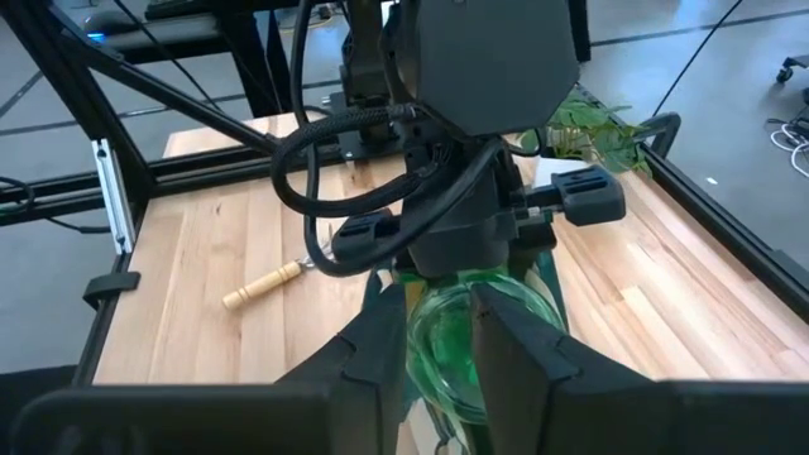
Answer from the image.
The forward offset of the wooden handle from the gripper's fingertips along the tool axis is 0.306m.
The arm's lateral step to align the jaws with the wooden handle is 0.192m to the left.
